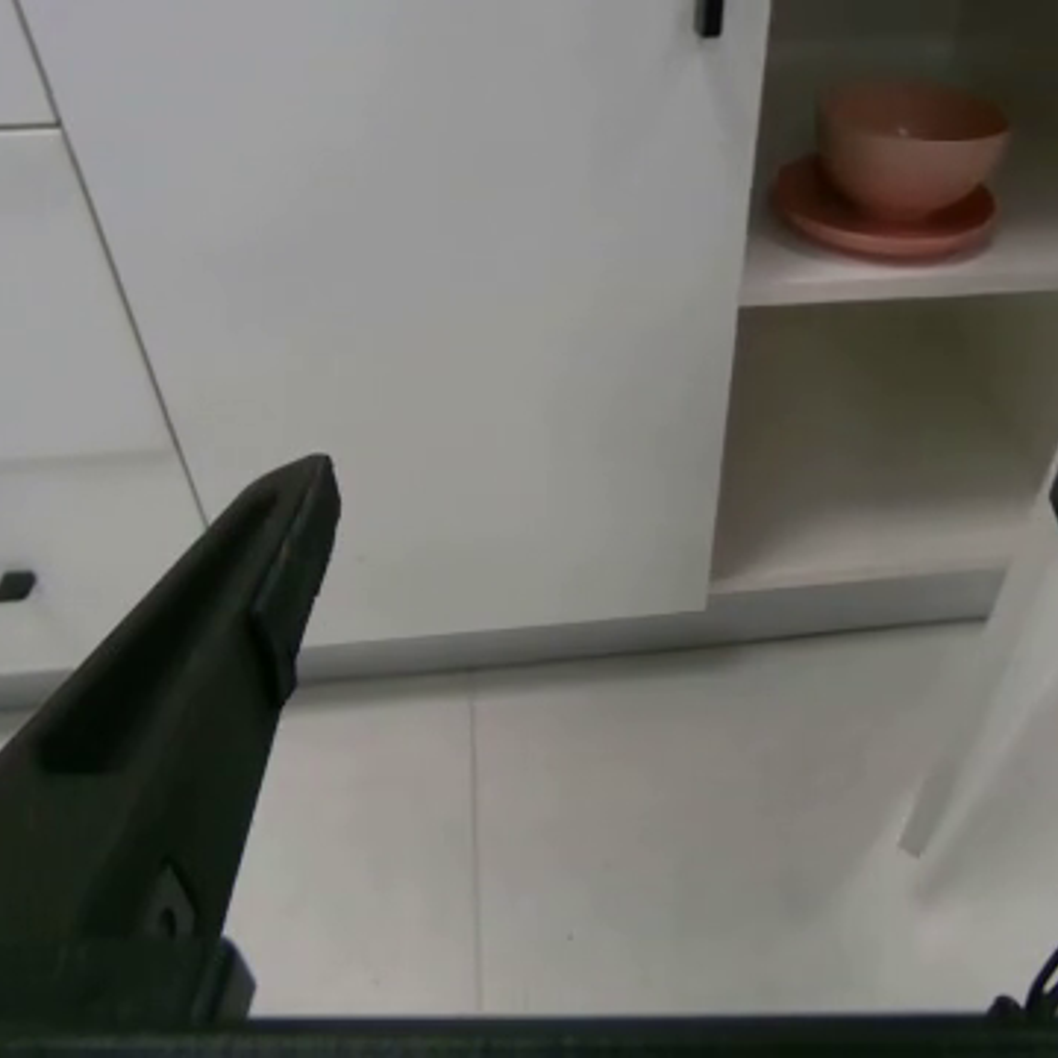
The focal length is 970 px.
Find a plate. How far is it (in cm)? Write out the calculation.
Pixel: (871, 233)
Endpoints: (770, 197), (993, 236)
Span in pixels = √((993 - 770)² + (236 - 197)²) = 226 px
True span ≈ 16.9 cm
Distance = focal length × true span / span in pixels = 970 × 16.9 / 226 = 72.5 cm
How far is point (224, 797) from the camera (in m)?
0.10
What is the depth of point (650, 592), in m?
0.83
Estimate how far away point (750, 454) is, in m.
0.97
